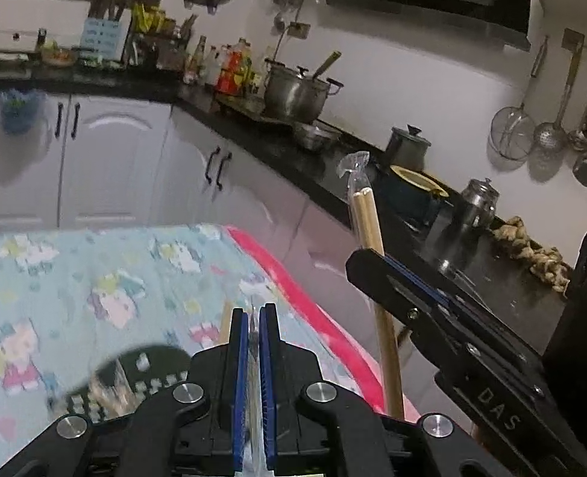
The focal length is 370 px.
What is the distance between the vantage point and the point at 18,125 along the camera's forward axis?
0.940 meters

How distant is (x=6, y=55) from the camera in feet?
3.671

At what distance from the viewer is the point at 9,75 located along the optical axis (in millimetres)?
898

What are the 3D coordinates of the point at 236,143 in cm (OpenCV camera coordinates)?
(-16.0, -27.4, 103.5)

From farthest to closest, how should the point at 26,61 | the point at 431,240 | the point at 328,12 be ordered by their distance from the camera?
the point at 328,12 > the point at 26,61 > the point at 431,240

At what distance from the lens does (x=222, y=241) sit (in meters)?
0.778

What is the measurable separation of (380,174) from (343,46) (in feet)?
2.296

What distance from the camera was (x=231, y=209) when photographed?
1081 mm

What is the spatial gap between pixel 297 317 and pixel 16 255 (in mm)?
495

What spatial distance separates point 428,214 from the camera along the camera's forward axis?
0.788 metres

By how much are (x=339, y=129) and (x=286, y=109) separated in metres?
0.322

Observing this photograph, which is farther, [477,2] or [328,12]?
[328,12]

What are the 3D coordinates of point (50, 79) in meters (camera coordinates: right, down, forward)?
(-0.816, -0.549, 0.986)

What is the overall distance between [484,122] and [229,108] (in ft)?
2.817

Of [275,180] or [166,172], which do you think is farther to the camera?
[166,172]

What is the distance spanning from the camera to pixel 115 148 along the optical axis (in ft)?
4.179

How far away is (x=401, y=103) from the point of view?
1.247 m

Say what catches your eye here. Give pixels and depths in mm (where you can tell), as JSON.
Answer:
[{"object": "black checked utensil holder", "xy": [128, 380]}, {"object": "thin clear plastic wrapper", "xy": [258, 429]}, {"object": "light blue cartoon-print cloth", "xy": [20, 308], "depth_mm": 410}, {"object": "black kitchen counter", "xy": [369, 169]}]
